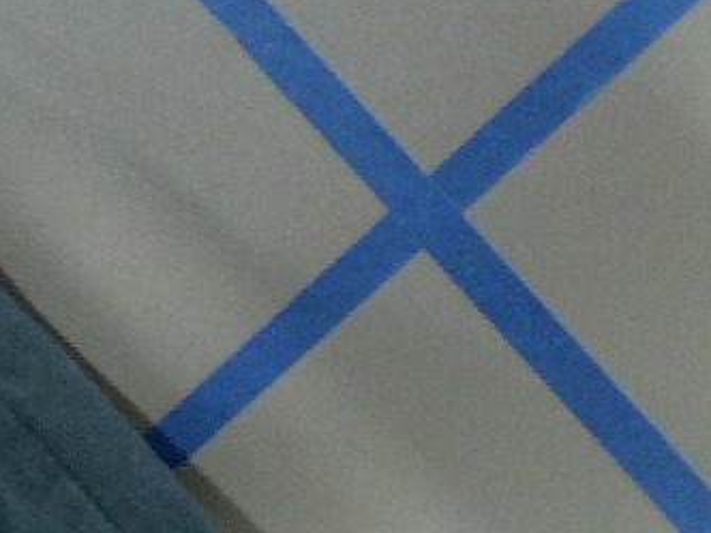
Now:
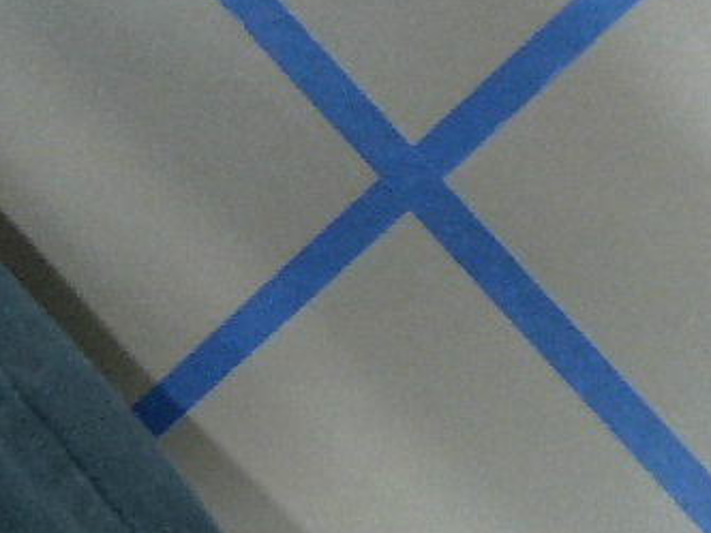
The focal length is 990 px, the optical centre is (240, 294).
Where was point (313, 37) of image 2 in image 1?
[315, 51]
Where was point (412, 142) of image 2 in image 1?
[426, 171]
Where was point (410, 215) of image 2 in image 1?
[423, 253]
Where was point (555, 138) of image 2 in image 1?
[589, 166]
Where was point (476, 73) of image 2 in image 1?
[499, 93]
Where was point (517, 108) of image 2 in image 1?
[545, 132]
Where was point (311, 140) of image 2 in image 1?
[313, 167]
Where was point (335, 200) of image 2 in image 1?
[339, 234]
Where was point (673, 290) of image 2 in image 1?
out of view
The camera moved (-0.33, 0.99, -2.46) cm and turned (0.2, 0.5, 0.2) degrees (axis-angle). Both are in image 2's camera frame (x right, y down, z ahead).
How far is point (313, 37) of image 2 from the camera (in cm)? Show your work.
Same point in image 1: (315, 51)
Lens distortion: small
Corrected for the turn = (315, 51) rotated by (-0.2, -0.5, -0.2) degrees = (305, 55)
Shift in y = 55 - 37 = 18 px
Pixels from centre = 55 - 294 = -239 px
Depth = (focal length · move down - pixels from centre · move ahead) / shift = (990 · 0.99 - (-239) · (-2.46)) / 18 = (980.1 - 587.94) / 18 = 392.16 / 18 = 21.8 cm
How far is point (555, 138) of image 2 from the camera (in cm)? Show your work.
Same point in image 1: (589, 166)
Lens distortion: small
Corrected for the turn = (589, 166) rotated by (-0.2, -0.5, -0.2) degrees = (579, 169)
Shift in y = 169 - 138 = 31 px
Pixels from centre = 169 - 294 = -125 px
Depth = (focal length · move down - pixels from centre · move ahead) / shift = (990 · 0.99 - (-125) · (-2.46)) / 31 = (980.1 - 307.5) / 31 = 672.6 / 31 = 21.7 cm
